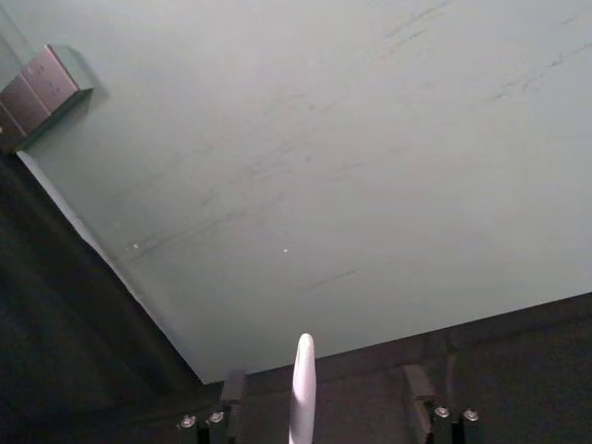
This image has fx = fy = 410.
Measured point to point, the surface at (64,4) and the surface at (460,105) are 691 mm apart.
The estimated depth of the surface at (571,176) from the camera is 604 mm.
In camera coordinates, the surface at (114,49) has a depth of 721 mm.
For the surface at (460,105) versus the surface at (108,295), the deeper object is the surface at (108,295).
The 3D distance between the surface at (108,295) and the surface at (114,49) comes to 519 mm.
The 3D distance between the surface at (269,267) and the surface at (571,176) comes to 543 mm.
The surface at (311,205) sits 741 mm from the camera.
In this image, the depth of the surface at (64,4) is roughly 712 mm.
